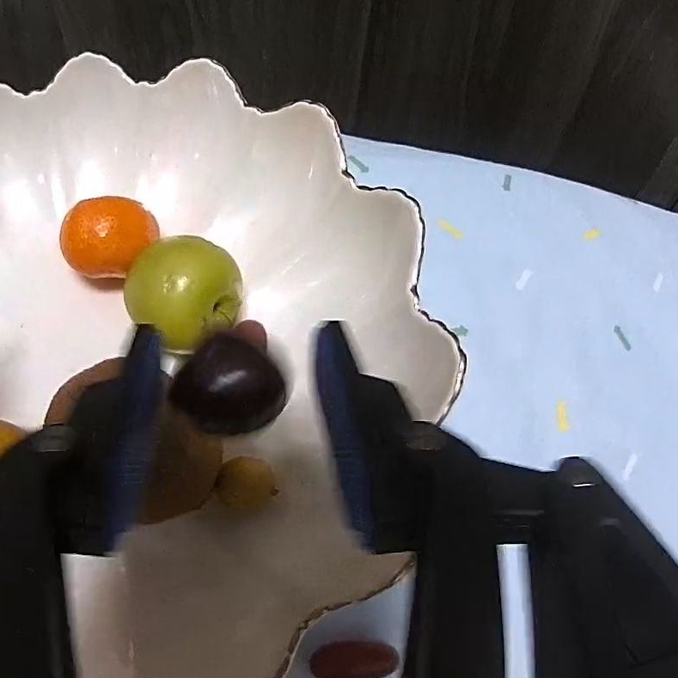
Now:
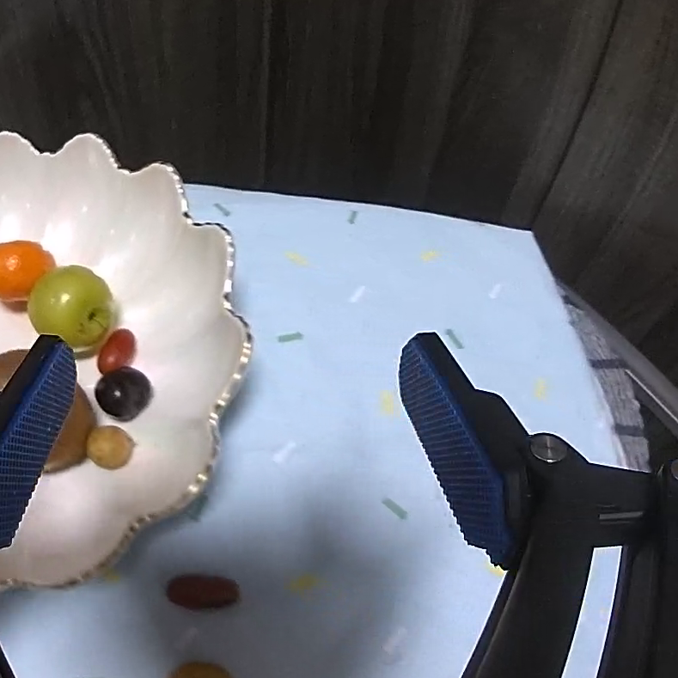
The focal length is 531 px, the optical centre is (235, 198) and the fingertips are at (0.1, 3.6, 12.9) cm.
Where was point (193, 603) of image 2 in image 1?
[343, 676]
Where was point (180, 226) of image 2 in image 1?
[338, 187]
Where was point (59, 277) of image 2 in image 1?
[173, 251]
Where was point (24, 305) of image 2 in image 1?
[118, 284]
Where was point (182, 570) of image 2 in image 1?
[329, 634]
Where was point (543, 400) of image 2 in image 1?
out of view
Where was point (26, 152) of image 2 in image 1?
[116, 80]
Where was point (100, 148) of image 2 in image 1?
[221, 78]
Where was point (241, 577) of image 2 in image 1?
[401, 640]
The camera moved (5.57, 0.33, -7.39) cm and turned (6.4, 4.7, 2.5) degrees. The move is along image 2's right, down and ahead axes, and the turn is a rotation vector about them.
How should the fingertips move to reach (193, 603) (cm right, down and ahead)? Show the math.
Same point in image 1: (343, 676)
Lens distortion: too large to triangulate
Estimated depth ≈ 18.6 cm
Right of the camera ≈ -1.9 cm
Down from the camera ≈ 18.1 cm
Offset = (right, down, depth) - fingertips = (-1.9, 18.1, 18.6) - (0.1, 3.6, 12.9) = (-2.0, 14.5, 5.7) cm
Between the fingers? no
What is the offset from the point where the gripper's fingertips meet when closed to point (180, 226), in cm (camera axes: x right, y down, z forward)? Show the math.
Same point in image 1: (338, 187)
Lens distortion: small
With the camera's turn undone = (338, 187) rotated by (-6.4, -4.7, -2.5) degrees = (294, 243)
Disparity in x = 294 - 180 = 114 px
Pixels from centre = 294 - 235 = 59 px
Depth = (focal length × move right - pixels from centre × move ahead) / disparity = (531 × 5.57 - 59 × (-7.39)) / 114 = (2957.67 - (-436.01)) / 114 = 3393.68 / 114 = 29.8 cm
Right of the camera = (x - centre x) × depth / focal length = (180 - 235) × 29.8 / 531 = -3.1 cm
Down from the camera = (y - centre y) × depth / focal length = (226 - 198) × 29.8 / 531 = 1.6 cm
Offset = (right, down, depth) - fingertips = (-3.1, 1.6, 29.8) - (0.1, 3.6, 12.9) = (-3.2, -2.0, 16.9) cm
Between the fingers? no
